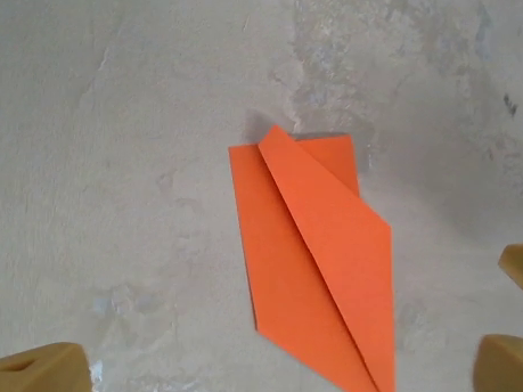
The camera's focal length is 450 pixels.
fingertips to the paper plane located at x=318, y=278 under 40 cm? -> yes
